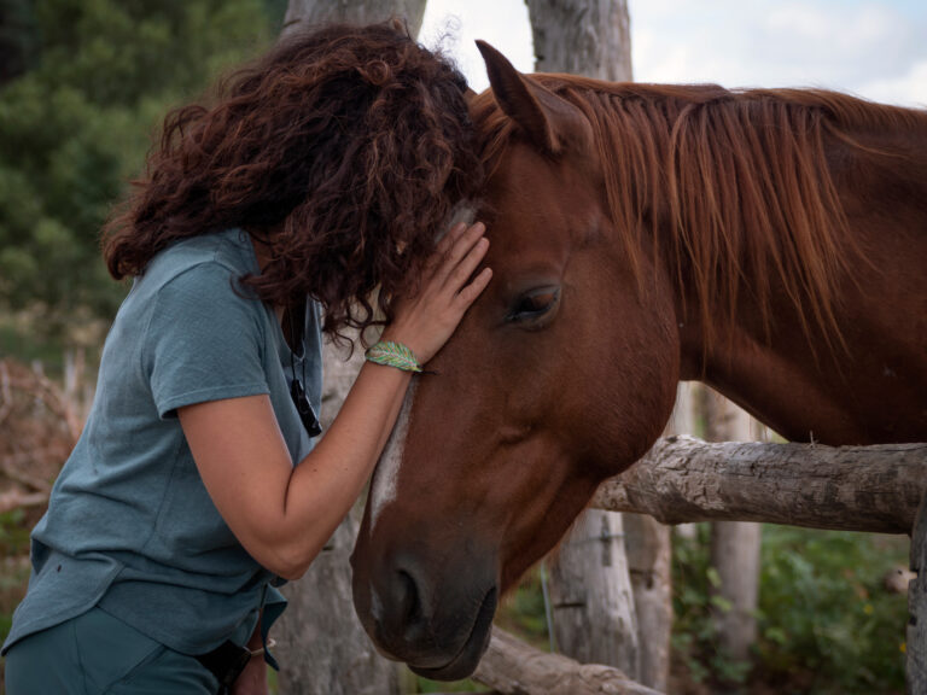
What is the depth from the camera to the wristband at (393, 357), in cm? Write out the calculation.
Edges: (365, 354), (422, 368)
Physical size across the view ≈ 6.2 cm
Size in pixels = sqrt((422 - 365)^2 + (368 - 354)^2) = 59 px
Focal length ≈ 3260 px
Distance from the camera = focal length * physical size / size in pixels = 3260 * 6.2 / 59 = 342.6 cm
